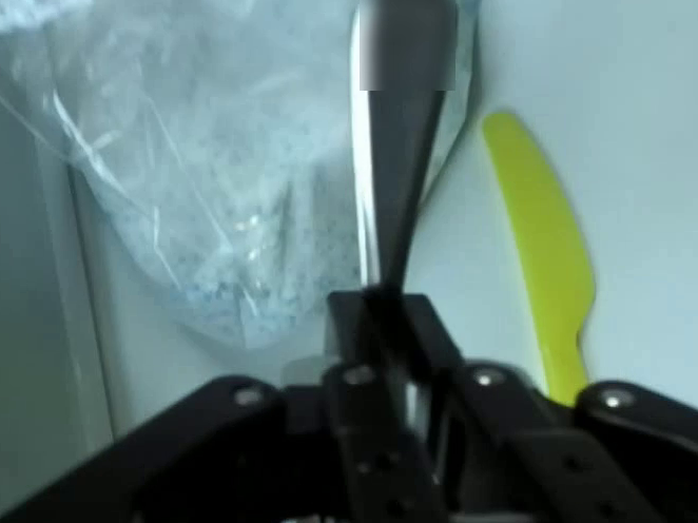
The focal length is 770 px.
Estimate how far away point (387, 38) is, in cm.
16.8
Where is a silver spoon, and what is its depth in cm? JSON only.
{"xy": [405, 132], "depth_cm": 17.0}
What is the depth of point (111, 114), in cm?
26.1
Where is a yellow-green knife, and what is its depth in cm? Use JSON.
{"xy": [545, 235], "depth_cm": 26.9}
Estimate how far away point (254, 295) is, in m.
0.260
